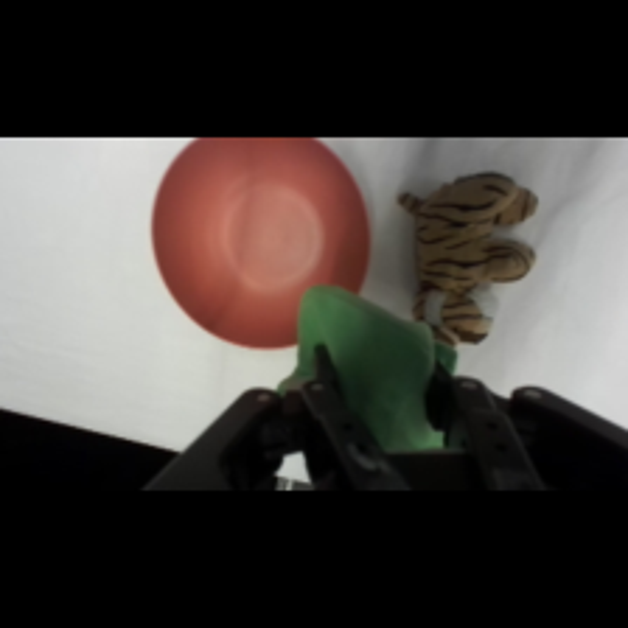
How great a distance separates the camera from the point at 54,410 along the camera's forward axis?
414mm

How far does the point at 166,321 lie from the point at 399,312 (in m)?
0.241

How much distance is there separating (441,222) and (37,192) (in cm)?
38.6

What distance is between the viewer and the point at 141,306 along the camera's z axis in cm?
35.9

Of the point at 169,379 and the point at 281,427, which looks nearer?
the point at 281,427

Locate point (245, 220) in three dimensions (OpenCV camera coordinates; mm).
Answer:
(-65, -92, 316)

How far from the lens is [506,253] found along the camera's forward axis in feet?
0.771

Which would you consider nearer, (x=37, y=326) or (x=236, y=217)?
(x=236, y=217)

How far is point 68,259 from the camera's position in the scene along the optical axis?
0.355m

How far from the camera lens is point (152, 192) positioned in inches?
12.78

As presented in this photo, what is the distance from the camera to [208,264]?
1.045ft

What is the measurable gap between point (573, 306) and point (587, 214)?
80 millimetres

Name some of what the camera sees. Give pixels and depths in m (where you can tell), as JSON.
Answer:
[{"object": "pink bowl", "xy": [259, 239], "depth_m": 0.320}, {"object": "striped tiger toy", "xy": [469, 253], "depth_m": 0.248}, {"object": "green triangle", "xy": [368, 368]}]

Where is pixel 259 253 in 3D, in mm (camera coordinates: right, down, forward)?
(-53, -62, 324)

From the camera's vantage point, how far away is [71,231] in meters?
0.346

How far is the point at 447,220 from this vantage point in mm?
252

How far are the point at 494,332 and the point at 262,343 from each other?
21.6 centimetres

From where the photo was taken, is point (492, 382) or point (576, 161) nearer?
point (576, 161)
